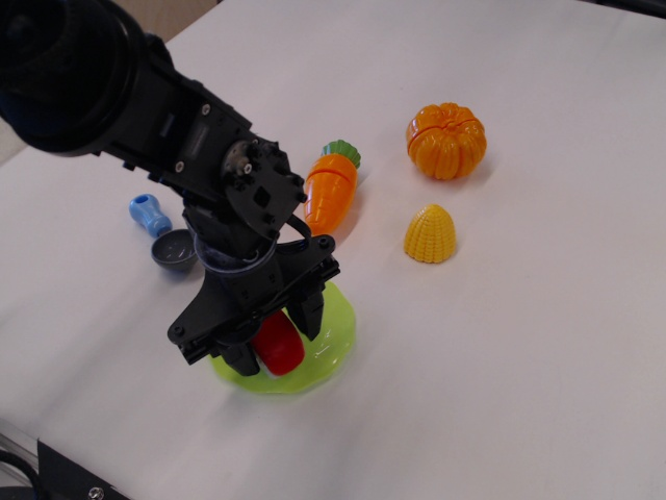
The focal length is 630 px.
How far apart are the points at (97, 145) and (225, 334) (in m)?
0.182
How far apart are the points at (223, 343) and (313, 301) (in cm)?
5.7
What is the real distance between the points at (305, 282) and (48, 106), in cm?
21.1
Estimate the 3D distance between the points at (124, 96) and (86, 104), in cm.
1.0
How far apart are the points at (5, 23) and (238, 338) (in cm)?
22.6
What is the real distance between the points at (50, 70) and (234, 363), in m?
0.227
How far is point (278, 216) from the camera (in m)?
0.287
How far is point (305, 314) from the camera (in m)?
0.367
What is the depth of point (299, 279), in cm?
35.5
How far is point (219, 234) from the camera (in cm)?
28.5
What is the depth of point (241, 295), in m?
0.321
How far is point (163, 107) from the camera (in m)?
0.208
